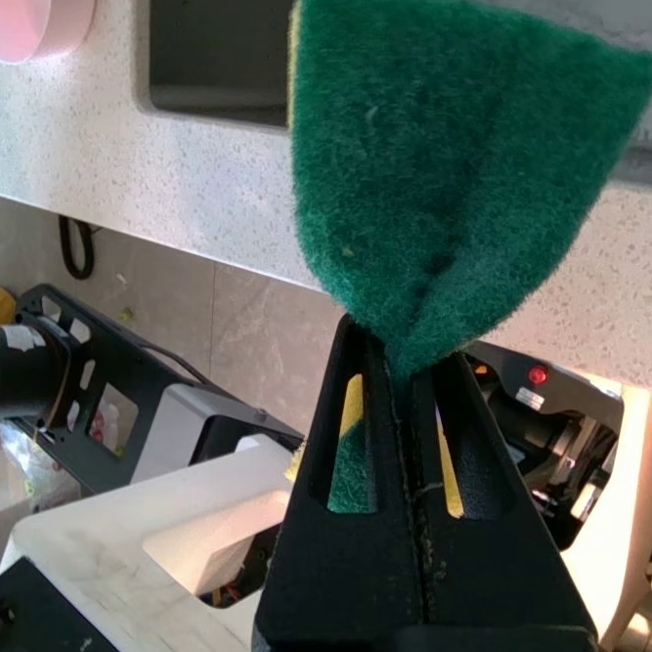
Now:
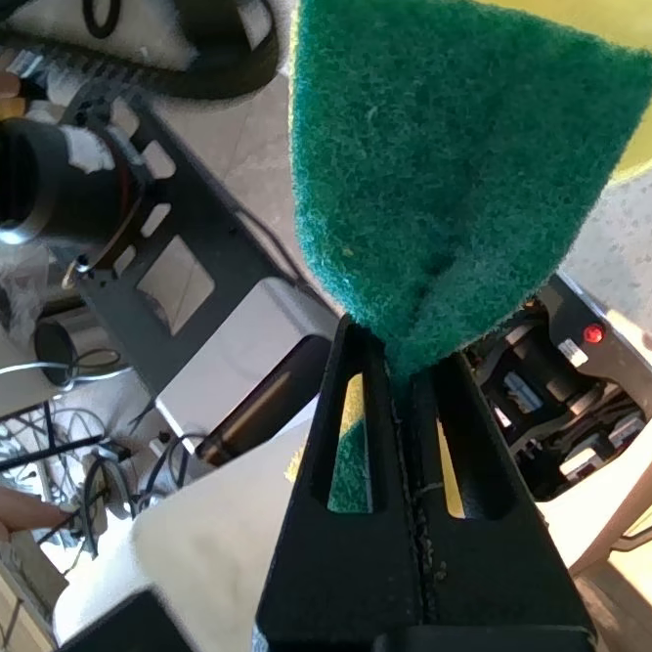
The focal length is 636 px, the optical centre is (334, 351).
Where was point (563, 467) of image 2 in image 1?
[574, 511]
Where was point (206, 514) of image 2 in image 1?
[78, 518]
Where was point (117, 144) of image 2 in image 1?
[46, 327]
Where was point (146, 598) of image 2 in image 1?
[19, 572]
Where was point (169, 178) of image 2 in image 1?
[89, 340]
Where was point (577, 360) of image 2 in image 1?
[536, 403]
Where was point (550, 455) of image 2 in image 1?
[563, 506]
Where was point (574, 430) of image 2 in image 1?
[574, 475]
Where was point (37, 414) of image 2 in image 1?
hidden
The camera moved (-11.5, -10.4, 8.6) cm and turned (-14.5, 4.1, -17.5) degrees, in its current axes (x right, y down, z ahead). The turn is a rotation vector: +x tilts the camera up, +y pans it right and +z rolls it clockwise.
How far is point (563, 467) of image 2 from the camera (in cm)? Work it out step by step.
Same point in image 1: (574, 511)
Lens distortion: small
With the camera's turn undone = (574, 511) rotated by (14.5, -4.1, 17.5) degrees = (483, 401)
Disparity in x = 483 - 563 = -80 px
Pixels from centre = 483 - 334 = 149 px
Depth = (focal length * move right - pixels from centre * move ahead) / disparity = (636 * (-11.5) - 149 * 8.6) / (-80) = (-7314 - 1281.4) / (-80) = -8595.4 / (-80) = 107.4 cm
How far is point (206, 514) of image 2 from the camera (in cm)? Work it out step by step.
Same point in image 1: (78, 518)
Lens distortion: small
With the camera's turn undone = (78, 518) rotated by (14.5, -4.1, 17.5) degrees = (14, 266)
Disparity in y = 266 - 514 = -248 px
Pixels from centre = 266 - 351 = -85 px
Depth = (focal length * move down - pixels from centre * move ahead) / disparity = (636 * (-10.4) - (-85) * 8.6) / (-248) = (-6614.4 - (-731)) / (-248) = -5883.4 / (-248) = 23.7 cm
